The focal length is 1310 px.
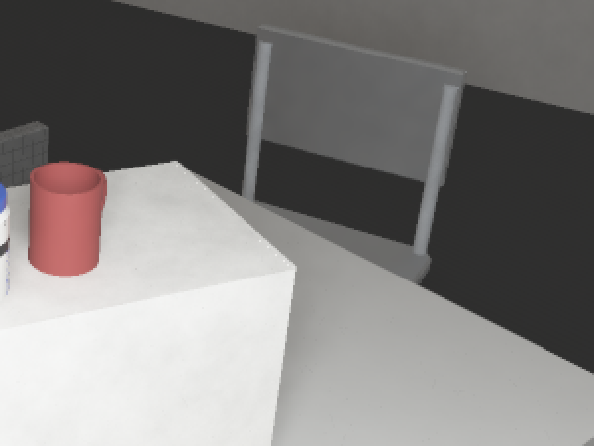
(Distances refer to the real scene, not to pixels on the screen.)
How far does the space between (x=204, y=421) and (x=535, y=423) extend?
0.449 m

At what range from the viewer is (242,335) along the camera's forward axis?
4.385 feet

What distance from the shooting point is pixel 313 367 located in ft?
5.405

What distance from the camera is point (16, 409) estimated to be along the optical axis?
1220mm

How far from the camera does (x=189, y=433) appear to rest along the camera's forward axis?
1359 mm

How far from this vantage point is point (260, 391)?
138.8 cm

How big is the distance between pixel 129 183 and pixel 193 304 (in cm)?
23.3

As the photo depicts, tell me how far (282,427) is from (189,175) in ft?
1.022

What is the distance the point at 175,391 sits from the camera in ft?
4.335

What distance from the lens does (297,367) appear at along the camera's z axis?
164.3 cm

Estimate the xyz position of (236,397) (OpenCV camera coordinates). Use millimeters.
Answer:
(-63, 182, 1373)

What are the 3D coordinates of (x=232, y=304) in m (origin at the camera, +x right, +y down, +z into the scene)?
(-0.064, 0.081, 1.309)

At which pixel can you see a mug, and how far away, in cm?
(66, 219), 123.4 cm

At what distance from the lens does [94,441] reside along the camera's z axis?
1.292m
